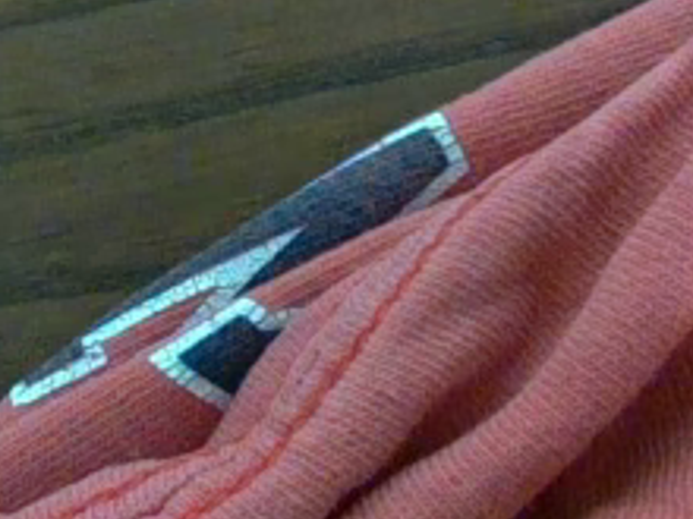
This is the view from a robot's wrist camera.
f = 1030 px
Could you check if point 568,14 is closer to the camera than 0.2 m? yes
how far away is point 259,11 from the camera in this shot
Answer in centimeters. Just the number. 10.0
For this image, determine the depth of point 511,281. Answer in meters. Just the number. 0.077
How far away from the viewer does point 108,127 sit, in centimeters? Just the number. 9.9
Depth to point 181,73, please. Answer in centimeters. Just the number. 9.9
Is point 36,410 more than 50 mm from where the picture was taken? yes
